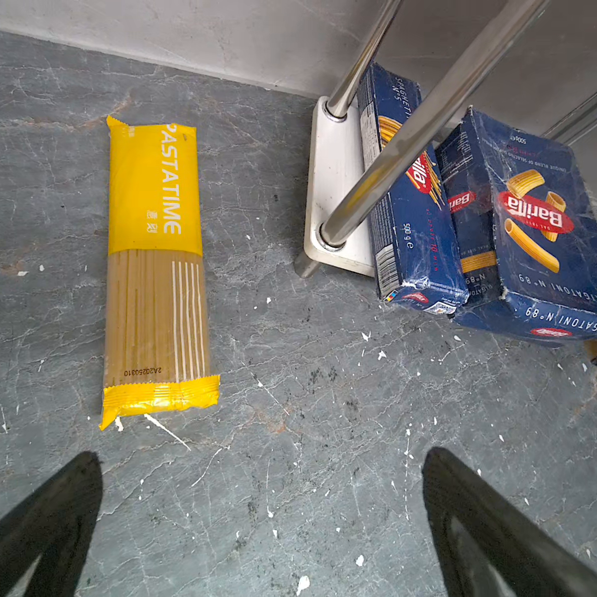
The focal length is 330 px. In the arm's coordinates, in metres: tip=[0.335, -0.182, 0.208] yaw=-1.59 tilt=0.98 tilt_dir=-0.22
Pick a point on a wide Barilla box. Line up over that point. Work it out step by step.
Wide Barilla box: at (545, 287)
Where the gripper would land: (190, 473)
Offset right in the image ≈ 0.265 m
Offset up in the image ≈ 0.125 m
Image right, in the arm's axes = (cos(yaw), sin(yaw)) = (cos(-1.59), sin(-1.59)) = (-0.019, -1.000)
Image up, in the arm's axes = (-sin(yaw), cos(yaw)) = (1.000, -0.019)
Move = offset right · image right + offset up · image up = 0.265 · (-0.019, -1.000) + 0.125 · (1.000, -0.019) = (0.120, -0.267) m
New position = tip + move = (0.335, -0.182) + (0.120, -0.267) = (0.455, -0.449) m
Distance to move = √(0.120² + (-0.267)²) = 0.293 m
Lined up before moving (within 0.02 m)? 0.293 ≥ 0.02, so no
